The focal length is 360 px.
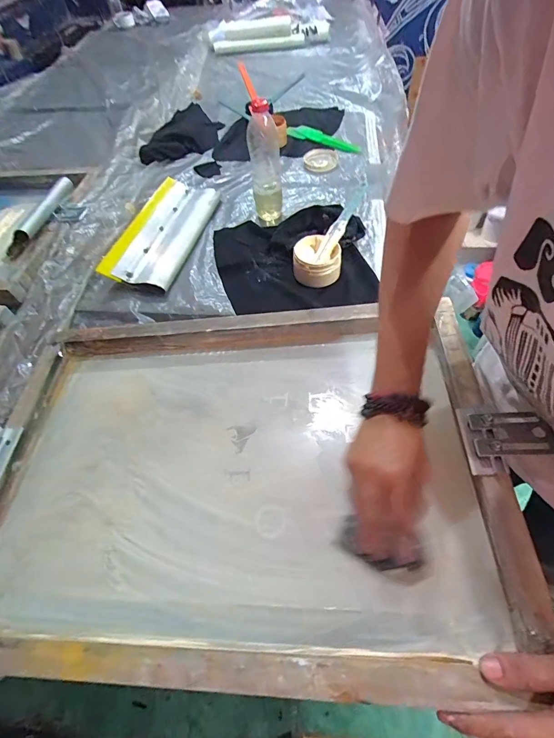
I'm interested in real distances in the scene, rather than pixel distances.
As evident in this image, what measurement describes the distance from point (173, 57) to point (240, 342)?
4.892 feet

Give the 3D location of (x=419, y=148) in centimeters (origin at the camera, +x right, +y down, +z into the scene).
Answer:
(11.4, -17.7, 29.1)

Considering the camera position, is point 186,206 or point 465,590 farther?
point 186,206

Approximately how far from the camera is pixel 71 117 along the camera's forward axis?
4.266 ft

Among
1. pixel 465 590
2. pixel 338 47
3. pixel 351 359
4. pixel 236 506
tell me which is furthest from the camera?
pixel 338 47

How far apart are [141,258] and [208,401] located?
0.38 m

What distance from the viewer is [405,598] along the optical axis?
1.208ft

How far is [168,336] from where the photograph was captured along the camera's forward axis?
59.7 cm

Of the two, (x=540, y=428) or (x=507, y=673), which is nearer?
(x=507, y=673)

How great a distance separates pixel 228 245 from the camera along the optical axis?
2.658 ft

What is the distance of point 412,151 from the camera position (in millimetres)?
293

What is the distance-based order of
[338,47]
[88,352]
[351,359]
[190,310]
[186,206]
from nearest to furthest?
[351,359], [88,352], [190,310], [186,206], [338,47]

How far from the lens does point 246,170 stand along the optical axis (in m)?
1.00

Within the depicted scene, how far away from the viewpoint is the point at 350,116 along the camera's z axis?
1.13 meters

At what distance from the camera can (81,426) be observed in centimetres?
55.0

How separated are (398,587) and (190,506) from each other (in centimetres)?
25.4

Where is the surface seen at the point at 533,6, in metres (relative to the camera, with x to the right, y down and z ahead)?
(0.116, -0.164, 0.163)

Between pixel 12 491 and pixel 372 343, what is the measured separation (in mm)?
549

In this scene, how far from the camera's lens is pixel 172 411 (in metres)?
0.54

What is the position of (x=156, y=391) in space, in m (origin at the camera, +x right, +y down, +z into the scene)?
(-0.190, 0.036, 0.570)

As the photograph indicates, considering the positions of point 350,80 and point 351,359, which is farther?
point 350,80

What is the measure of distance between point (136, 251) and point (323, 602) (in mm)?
694

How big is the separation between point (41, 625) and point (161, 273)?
581 mm
